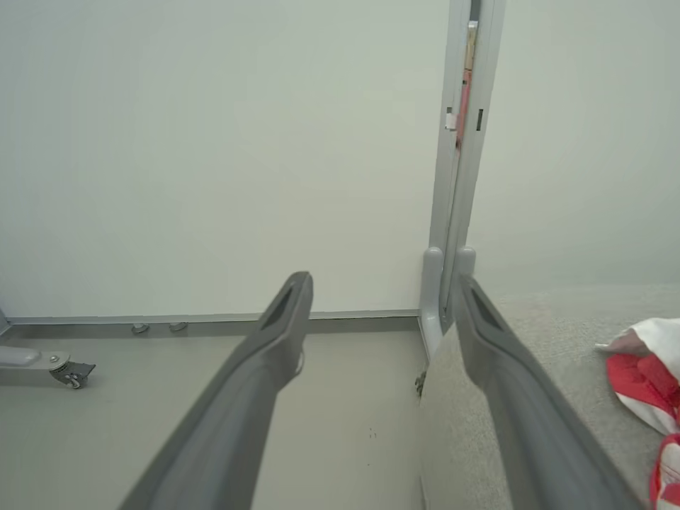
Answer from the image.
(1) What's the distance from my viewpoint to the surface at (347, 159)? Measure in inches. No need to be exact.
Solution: 24
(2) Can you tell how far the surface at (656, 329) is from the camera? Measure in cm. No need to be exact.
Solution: 21
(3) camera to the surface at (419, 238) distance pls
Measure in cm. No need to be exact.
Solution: 69
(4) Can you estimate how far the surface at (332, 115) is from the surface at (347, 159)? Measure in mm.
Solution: 77
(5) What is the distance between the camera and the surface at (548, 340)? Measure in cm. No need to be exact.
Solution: 30
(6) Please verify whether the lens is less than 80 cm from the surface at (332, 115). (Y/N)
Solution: Y
